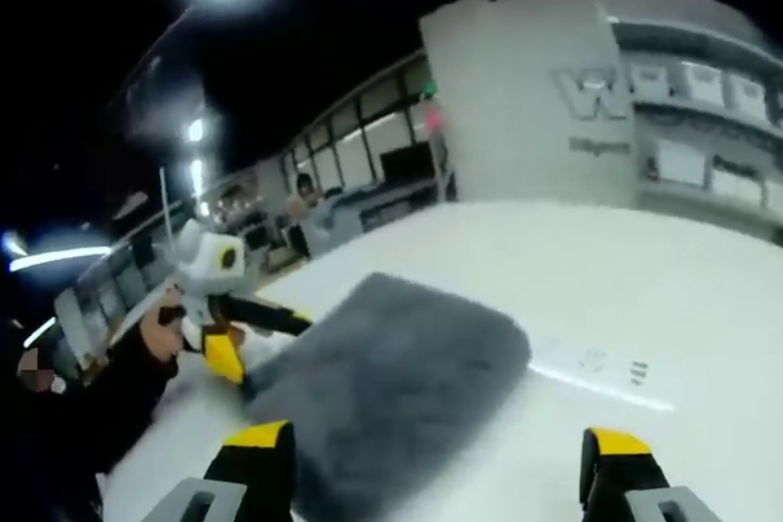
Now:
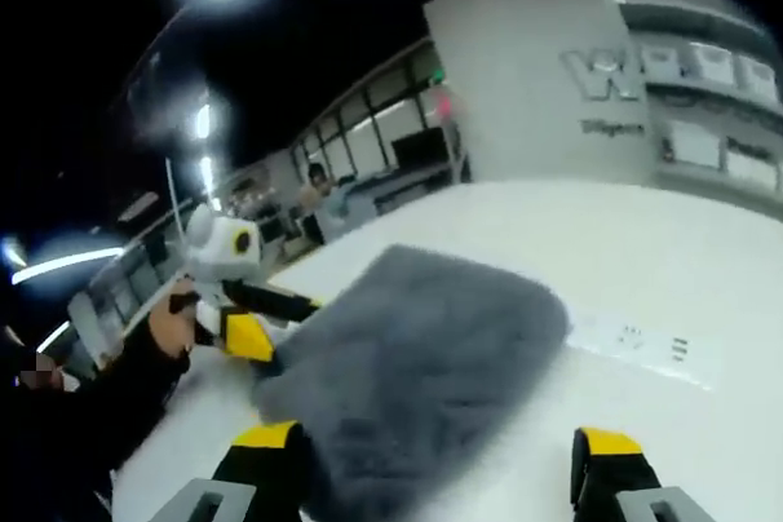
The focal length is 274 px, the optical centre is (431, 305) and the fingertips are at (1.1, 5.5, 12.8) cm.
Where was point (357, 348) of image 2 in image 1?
[340, 367]
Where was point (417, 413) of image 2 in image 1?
[391, 428]
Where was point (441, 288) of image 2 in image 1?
[417, 315]
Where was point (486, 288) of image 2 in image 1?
[457, 317]
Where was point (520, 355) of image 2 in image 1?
[481, 380]
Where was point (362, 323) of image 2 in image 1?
[345, 345]
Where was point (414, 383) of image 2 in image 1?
[391, 401]
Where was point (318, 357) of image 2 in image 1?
[304, 373]
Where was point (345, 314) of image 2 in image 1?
[329, 336]
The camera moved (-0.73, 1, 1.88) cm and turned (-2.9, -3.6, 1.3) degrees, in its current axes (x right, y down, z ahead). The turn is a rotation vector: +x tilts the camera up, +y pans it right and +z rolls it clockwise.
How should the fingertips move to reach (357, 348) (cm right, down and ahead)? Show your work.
Match in image 1: (340, 367)
Lens distortion: small
Corrected for the turn = (340, 367) rotated by (2.9, 3.6, -1.3) degrees = (361, 353)
Shift in y = 353 - 348 = 5 px, too small to triangulate
Depth ≈ 17.1 cm
Right of the camera ≈ -4.8 cm
Down from the camera ≈ 2.8 cm
From the fingertips = (right, down, depth) - fingertips = (-4.8, 2.8, 17.1) - (1.1, 5.5, 12.8) = (-5.9, -2.7, 4.3) cm
If I closed now, would that point be between the fingertips? no
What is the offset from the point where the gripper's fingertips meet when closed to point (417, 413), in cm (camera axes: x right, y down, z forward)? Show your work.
Match in image 1: (391, 428)
Lens distortion: small
Corrected for the turn = (391, 428) rotated by (2.9, 3.6, -1.3) degrees = (412, 412)
Shift in x = 412 - 417 = -5 px, too small to triangulate
Depth ≈ 13.6 cm
Right of the camera ≈ -0.7 cm
Down from the camera ≈ 5.7 cm
From the fingertips = (right, down, depth) - fingertips = (-0.7, 5.7, 13.6) - (1.1, 5.5, 12.8) = (-1.8, 0.2, 0.8) cm
If I closed now, would that point be between the fingertips? maybe
